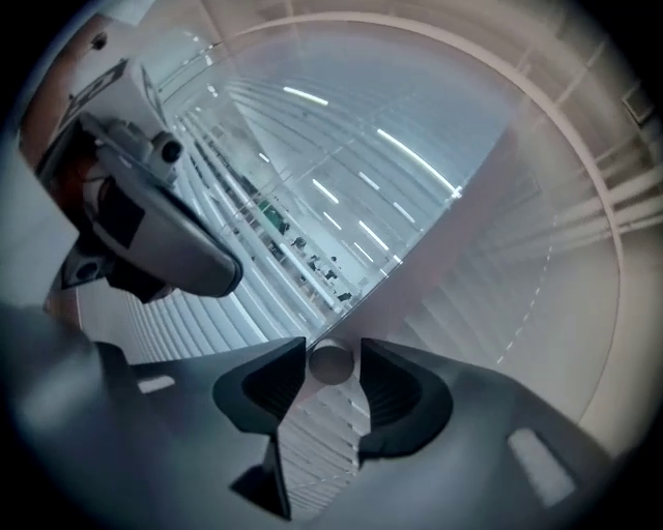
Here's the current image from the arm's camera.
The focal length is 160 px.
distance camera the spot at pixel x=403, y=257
about 119 millimetres
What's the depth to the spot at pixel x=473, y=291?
about 128 millimetres
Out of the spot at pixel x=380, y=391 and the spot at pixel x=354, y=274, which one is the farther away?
the spot at pixel x=354, y=274
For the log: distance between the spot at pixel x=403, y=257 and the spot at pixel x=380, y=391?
about 95 millimetres
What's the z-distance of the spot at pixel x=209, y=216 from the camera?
about 171 millimetres
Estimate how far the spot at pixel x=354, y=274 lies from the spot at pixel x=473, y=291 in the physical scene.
about 128 millimetres
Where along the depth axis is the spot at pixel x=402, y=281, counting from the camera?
about 113 millimetres
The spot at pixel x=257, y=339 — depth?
about 138 millimetres
